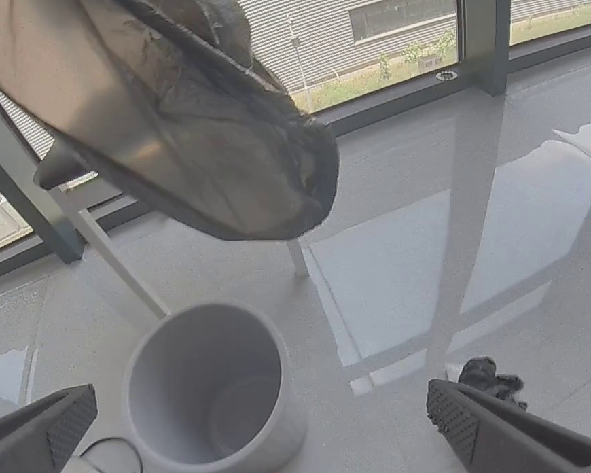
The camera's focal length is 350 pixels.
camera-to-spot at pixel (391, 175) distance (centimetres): 92
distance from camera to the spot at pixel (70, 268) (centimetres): 96
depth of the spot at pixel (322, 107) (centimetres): 109
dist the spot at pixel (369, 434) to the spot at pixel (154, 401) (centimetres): 34
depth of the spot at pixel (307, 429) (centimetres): 56
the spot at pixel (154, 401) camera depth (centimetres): 46
